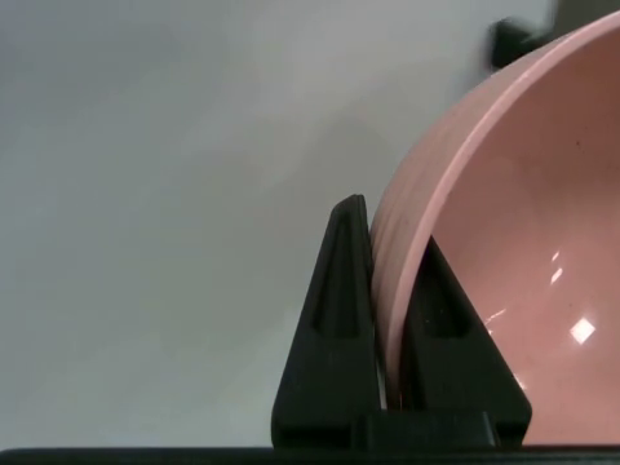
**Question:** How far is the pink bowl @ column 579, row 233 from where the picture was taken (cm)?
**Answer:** 15.5 cm

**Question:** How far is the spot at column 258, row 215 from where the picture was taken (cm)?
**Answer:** 17.8 cm

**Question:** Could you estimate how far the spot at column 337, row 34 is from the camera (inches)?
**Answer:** 5.9 in

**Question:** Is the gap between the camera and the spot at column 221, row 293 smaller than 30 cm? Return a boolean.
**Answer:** True

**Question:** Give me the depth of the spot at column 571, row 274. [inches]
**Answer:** 6.2 in

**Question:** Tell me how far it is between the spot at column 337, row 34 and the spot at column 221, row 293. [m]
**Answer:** 0.117 m

